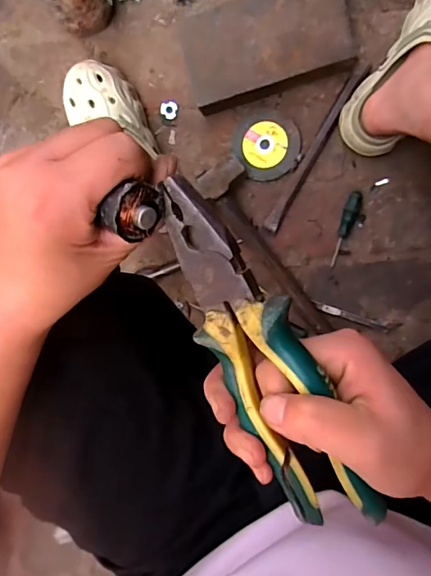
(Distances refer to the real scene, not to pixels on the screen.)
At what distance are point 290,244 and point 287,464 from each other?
51.1cm

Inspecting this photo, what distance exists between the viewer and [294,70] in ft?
2.031

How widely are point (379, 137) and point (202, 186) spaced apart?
24.6 centimetres

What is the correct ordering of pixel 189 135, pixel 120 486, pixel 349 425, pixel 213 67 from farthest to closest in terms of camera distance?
1. pixel 189 135
2. pixel 213 67
3. pixel 120 486
4. pixel 349 425

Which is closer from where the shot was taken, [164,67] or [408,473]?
[408,473]

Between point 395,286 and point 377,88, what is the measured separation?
28.9 centimetres

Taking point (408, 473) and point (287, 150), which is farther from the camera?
point (287, 150)

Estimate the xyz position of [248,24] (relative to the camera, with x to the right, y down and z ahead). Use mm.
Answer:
(44, -353, 616)

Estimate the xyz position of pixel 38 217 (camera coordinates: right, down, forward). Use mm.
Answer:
(-76, -30, 197)

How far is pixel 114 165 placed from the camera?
0.202m

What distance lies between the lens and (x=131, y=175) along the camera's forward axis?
207 millimetres

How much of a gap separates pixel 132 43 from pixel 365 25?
0.343 meters

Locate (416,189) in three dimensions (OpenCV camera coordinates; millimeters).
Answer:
(297, -145, 678)

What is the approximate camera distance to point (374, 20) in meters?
0.644

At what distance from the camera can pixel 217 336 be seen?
226mm

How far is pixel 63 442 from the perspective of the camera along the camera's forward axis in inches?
13.40

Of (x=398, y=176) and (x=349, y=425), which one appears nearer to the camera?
(x=349, y=425)

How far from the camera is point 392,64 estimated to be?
587mm

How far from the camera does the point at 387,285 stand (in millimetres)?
710

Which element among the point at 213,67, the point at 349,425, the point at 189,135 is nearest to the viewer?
the point at 349,425

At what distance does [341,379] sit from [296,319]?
0.497m

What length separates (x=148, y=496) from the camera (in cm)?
36.6
